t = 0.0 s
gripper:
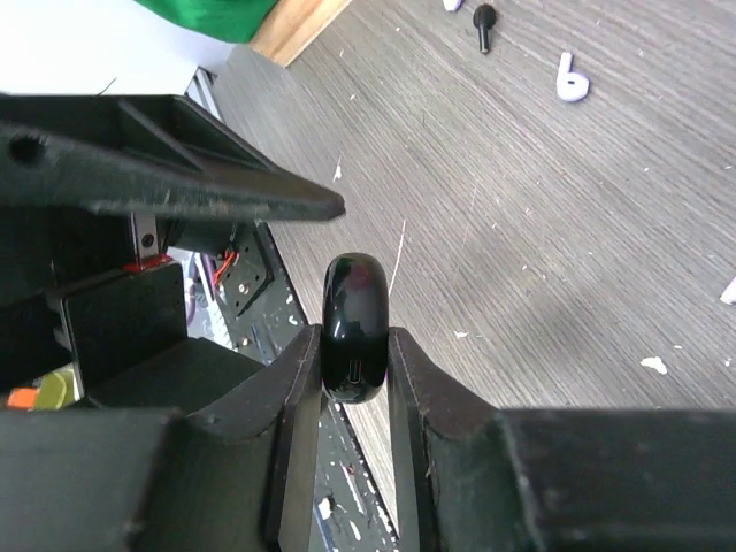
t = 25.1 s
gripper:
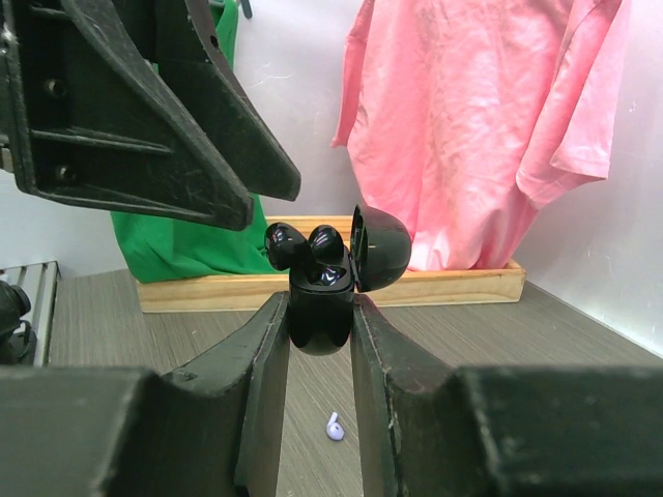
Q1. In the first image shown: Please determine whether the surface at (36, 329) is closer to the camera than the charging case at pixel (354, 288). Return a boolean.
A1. False

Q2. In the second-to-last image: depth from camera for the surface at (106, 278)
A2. Roughly 166 mm.

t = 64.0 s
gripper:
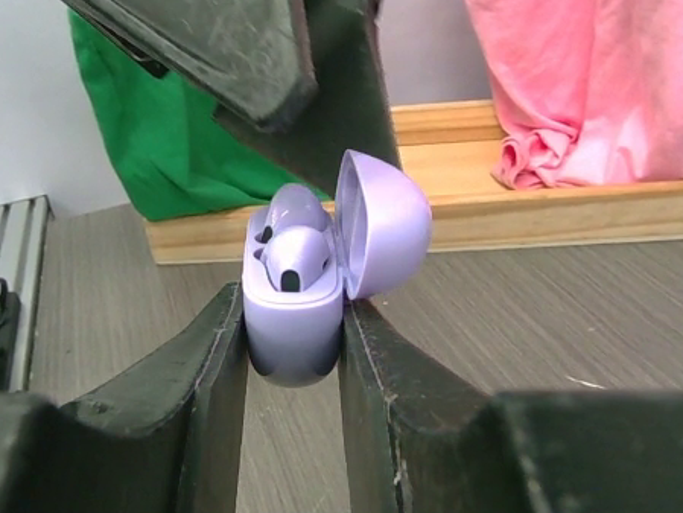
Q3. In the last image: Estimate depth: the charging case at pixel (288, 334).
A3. Roughly 114 mm.

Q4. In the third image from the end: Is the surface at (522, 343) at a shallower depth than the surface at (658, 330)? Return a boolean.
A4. False

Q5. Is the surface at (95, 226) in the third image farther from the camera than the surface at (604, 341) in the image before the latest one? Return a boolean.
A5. True

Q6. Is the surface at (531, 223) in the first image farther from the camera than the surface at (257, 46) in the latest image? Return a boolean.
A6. True

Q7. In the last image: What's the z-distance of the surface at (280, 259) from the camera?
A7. Roughly 116 mm.

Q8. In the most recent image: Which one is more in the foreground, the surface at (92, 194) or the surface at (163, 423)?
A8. The surface at (163, 423).

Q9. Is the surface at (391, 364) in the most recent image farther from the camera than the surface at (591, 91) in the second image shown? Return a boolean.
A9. False

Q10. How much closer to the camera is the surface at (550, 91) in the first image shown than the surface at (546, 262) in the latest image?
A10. 259 mm.

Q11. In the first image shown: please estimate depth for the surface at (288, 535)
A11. Roughly 79 mm.

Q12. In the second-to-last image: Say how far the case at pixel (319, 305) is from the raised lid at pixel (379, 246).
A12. Roughly 25 mm.

